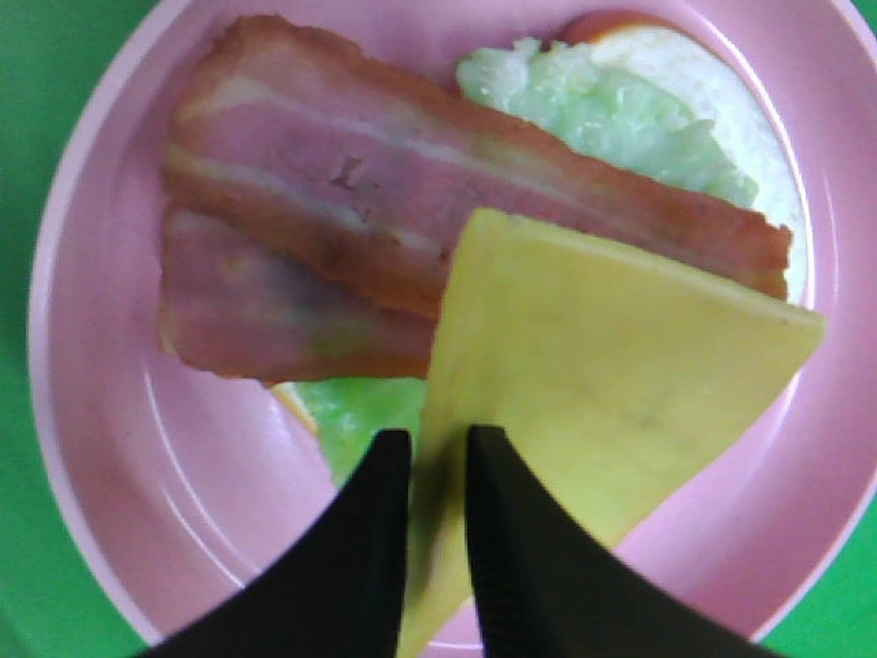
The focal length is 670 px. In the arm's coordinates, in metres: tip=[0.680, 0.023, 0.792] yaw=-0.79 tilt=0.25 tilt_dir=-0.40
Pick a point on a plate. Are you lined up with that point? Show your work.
Plate: pixel (184, 476)
Going straight down, the gripper lands at: (403, 407)
Error right in the picture ~ -0.048 m
Error up in the picture ~ -0.020 m
Picture right, in the arm's axes = (cos(yaw), sin(yaw)) = (cos(-0.79), sin(-0.79)) = (0.704, -0.710)
Picture up, in the arm's axes = (-sin(yaw), cos(yaw)) = (0.710, 0.704)
Move = error right * picture right + error up * picture up = -0.048 * (0.704, -0.710) + (-0.020) * (0.710, 0.704) = (-0.048, 0.020) m
Goal = tip + move = (0.680, 0.023) + (-0.048, 0.020) = (0.632, 0.043) m
Distance to move = sqrt((-0.048)**2 + 0.020**2) = 0.052 m
Lined up (within 0.02 m)? 0.052 >= 0.02, so no
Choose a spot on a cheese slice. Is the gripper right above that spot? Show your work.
Cheese slice: pixel (622, 362)
Going straight down, the gripper lands at: (403, 407)
Error right in the picture ~ 0.040 m
Error up in the picture ~ 0.016 m
Picture right, in the arm's axes = (cos(yaw), sin(yaw)) = (cos(-0.79), sin(-0.79)) = (0.704, -0.710)
Picture up, in the arm's axes = (-sin(yaw), cos(yaw)) = (0.710, 0.704)
Move = error right * picture right + error up * picture up = 0.040 * (0.704, -0.710) + 0.016 * (0.710, 0.704) = (0.040, -0.017) m
Goal = tip + move = (0.680, 0.023) + (0.040, -0.017) = (0.720, 0.006) m
Distance to move = sqrt(0.040**2 + (-0.017)**2) = 0.043 m
Lined up (within 0.02 m)? 0.043 >= 0.02, so no
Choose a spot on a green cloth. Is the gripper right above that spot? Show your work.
Green cloth: pixel (56, 613)
Going straight down, the gripper lands at: (403, 407)
Error right in the picture ~ -0.082 m
Error up in the picture ~ -0.060 m
Picture right, in the arm's axes = (cos(yaw), sin(yaw)) = (cos(-0.79), sin(-0.79)) = (0.704, -0.710)
Picture up, in the arm's axes = (-sin(yaw), cos(yaw)) = (0.710, 0.704)
Move = error right * picture right + error up * picture up = -0.082 * (0.704, -0.710) + (-0.060) * (0.710, 0.704) = (-0.100, 0.016) m
Goal = tip + move = (0.680, 0.023) + (-0.100, 0.016) = (0.580, 0.039) m
Distance to move = sqrt((-0.100)**2 + 0.016**2) = 0.101 m
Lined up (within 0.02 m)? 0.101 >= 0.02, so no
